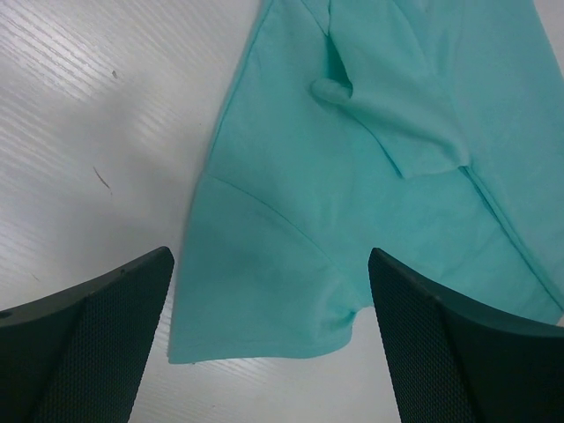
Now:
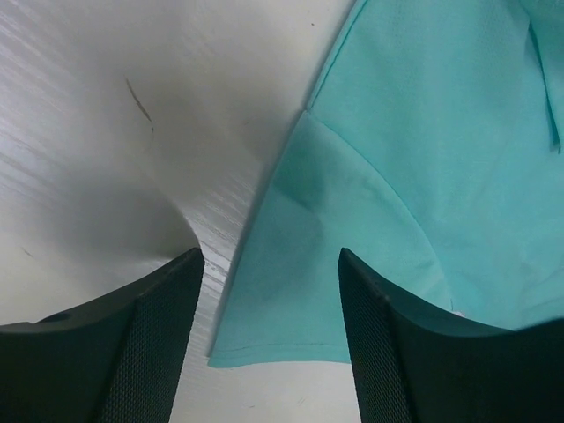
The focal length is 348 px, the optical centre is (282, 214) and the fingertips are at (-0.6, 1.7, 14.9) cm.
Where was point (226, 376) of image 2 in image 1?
[183, 373]
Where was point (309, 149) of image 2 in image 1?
[213, 197]
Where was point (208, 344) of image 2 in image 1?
[166, 343]
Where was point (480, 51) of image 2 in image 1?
[313, 123]
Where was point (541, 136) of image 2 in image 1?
[386, 169]
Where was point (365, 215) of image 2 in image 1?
[266, 236]
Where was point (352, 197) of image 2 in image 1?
[253, 225]
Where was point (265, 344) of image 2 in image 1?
[211, 341]
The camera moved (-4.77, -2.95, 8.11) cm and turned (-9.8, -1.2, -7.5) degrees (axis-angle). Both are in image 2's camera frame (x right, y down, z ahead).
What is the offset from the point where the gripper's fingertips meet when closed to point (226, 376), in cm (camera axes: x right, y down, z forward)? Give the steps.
In image 1: (183, 373)
Lens distortion: small
Corrected for the turn = (183, 373) rotated by (9.8, 1.2, 7.5) degrees = (181, 293)
Disparity in y = 293 - 376 = -83 px
Pixels from centre = 293 - 214 = 79 px
Depth = (focal length · move down - pixels from centre · move ahead) / disparity = (348 · (-2.95) - 79 · 8.11) / (-83) = (-1026.6 - 640.69) / (-83) = -1667.29 / (-83) = 20.1 cm
Right of the camera = (x - centre x) · depth / focal length = (226 - 282) · 20.1 / 348 = -3.2 cm
Down from the camera = (y - centre y) · depth / focal length = (376 - 214) · 20.1 / 348 = 9.4 cm
From the fingertips = (right, down, depth) - fingertips = (-3.2, 9.4, 20.1) - (-0.6, 1.7, 14.9) = (-2.6, 7.7, 5.2) cm
If I closed now, would that point be between the fingertips? no
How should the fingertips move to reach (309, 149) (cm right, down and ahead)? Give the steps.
In image 1: (213, 197)
Lens distortion: small
Corrected for the turn = (213, 197) rotated by (9.8, 1.2, 7.5) degrees = (226, 128)
Disparity in x = 226 - 309 = -83 px
Pixels from centre = 226 - 282 = -56 px
Depth = (focal length · move right - pixels from centre · move ahead) / disparity = (348 · (-4.77) - (-56) · 8.11) / (-83) = (-1659.96 - (-454.16)) / (-83) = -1205.8 / (-83) = 14.5 cm
Right of the camera = (x - centre x) · depth / focal length = (309 - 282) · 14.5 / 348 = 1.1 cm
Down from the camera = (y - centre y) · depth / focal length = (149 - 214) · 14.5 / 348 = -2.7 cm
From the fingertips = (right, down, depth) - fingertips = (1.1, -2.7, 14.5) - (-0.6, 1.7, 14.9) = (1.7, -4.4, -0.4) cm
If I closed now, would that point be between the fingertips? no
